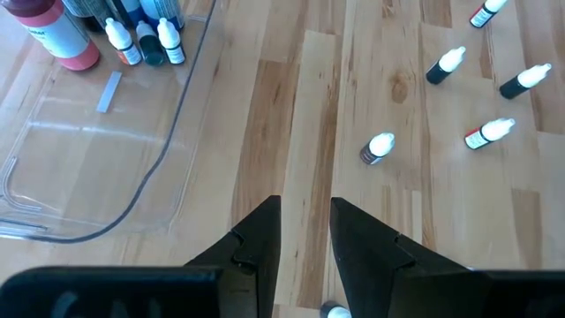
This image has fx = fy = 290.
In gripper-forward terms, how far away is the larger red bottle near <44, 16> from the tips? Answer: I'd say 0.144 m.
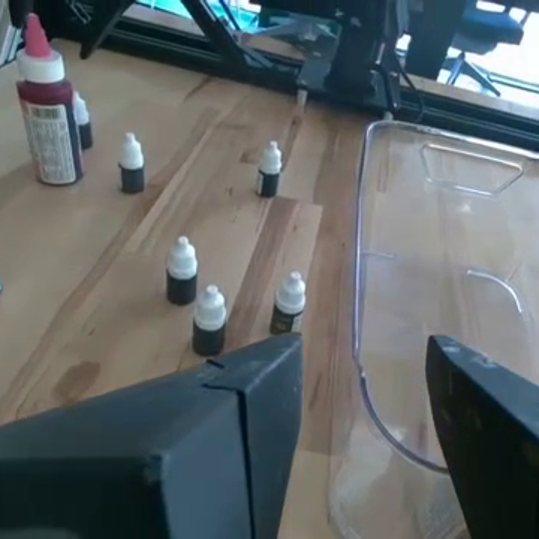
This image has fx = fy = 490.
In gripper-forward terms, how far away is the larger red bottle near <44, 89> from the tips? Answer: I'd say 0.255 m.
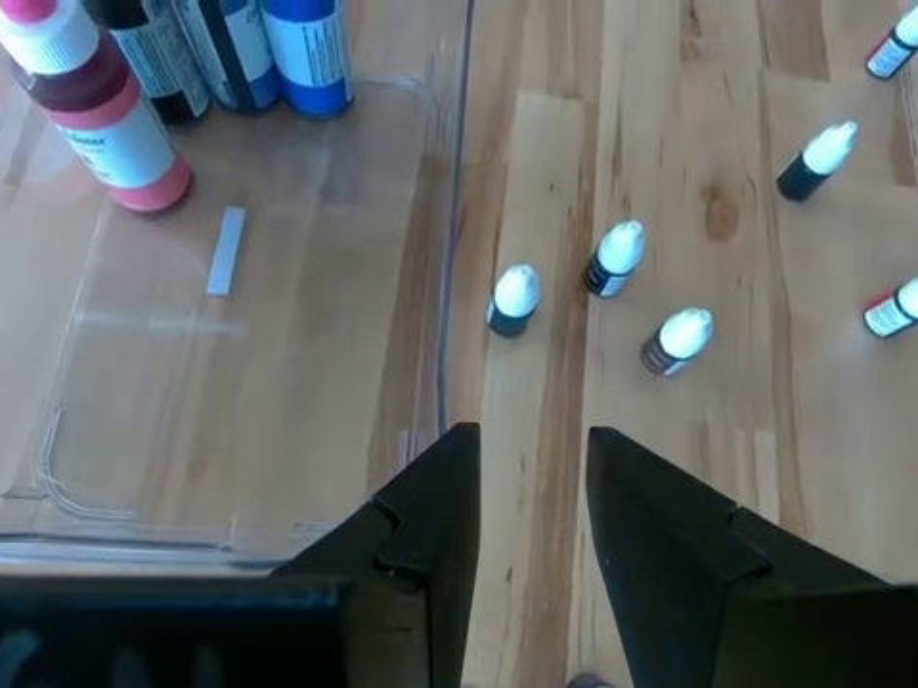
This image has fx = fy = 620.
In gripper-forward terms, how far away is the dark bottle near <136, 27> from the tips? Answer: I'd say 0.186 m.
